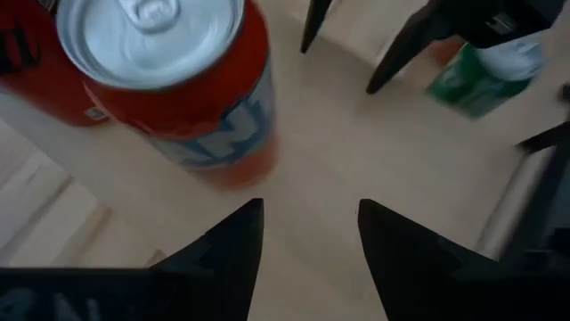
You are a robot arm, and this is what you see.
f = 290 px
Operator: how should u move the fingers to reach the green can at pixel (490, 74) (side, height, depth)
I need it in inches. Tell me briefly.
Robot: 6.4 inches right, 1.7 inches up and 6.2 inches forward to get there.
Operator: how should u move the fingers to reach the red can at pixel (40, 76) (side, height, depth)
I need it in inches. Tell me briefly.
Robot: 5.3 inches left, 1.9 inches up and 2.1 inches forward to get there.
